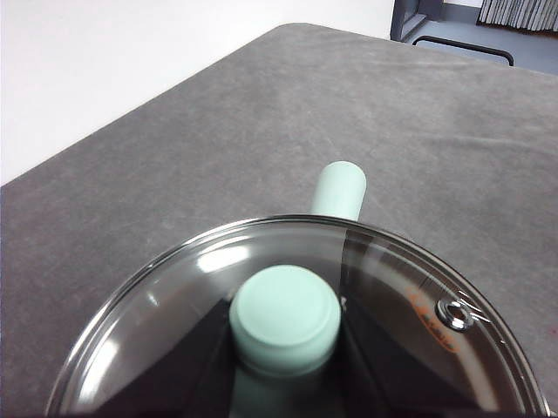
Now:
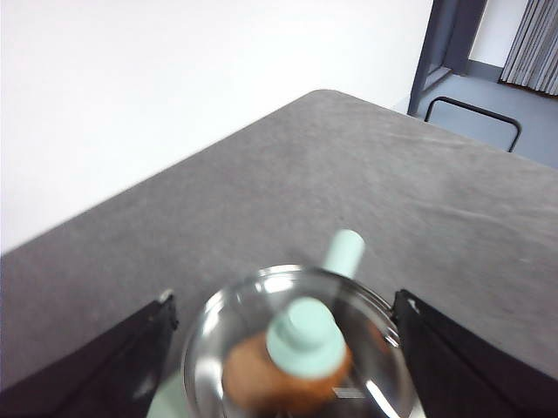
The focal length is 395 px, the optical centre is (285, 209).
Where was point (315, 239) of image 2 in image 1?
[299, 194]
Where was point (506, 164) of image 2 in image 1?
[521, 80]
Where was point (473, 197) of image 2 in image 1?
[491, 120]
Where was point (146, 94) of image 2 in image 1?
[48, 26]
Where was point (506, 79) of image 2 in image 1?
[485, 20]
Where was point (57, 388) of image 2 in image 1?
on the gripper
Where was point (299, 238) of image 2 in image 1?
[278, 194]
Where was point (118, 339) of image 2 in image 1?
on the gripper
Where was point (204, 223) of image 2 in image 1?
[151, 190]
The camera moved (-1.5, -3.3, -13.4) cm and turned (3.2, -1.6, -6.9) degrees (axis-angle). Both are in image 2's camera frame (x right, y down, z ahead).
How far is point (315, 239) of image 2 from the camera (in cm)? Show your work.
Match in image 1: (299, 194)
Lens distortion: small
Without the rotation = (299, 194) rotated by (-3.2, 1.6, 6.9) degrees = (310, 218)
Parallax in y = 218 − 239 = -21 px
Pixels from centre = 218 − 209 = 9 px
Depth = (focal length × move down − pixels from centre × move ahead) ÷ parallax = (395 × (-3.3) − 9 × (-13.4)) ÷ (-21) = (-1303.5 − (-120.6)) ÷ (-21) = -1182.9 ÷ (-21) = 56.3 cm
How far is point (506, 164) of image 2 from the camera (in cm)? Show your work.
Match in image 1: (521, 80)
Lens distortion: small
Without the rotation = (521, 80) rotated by (-3.2, 1.6, 6.9) degrees = (545, 132)
Parallax in x = 545 − 506 = 39 px
Pixels from centre = 545 − 285 = 260 px
Depth = (focal length × move right − pixels from centre × move ahead) ÷ parallax = (395 × (-1.5) − 260 × (-13.4)) ÷ 39 = (-592.5 − (-3484)) ÷ 39 = 2891.5 ÷ 39 = 74.1 cm
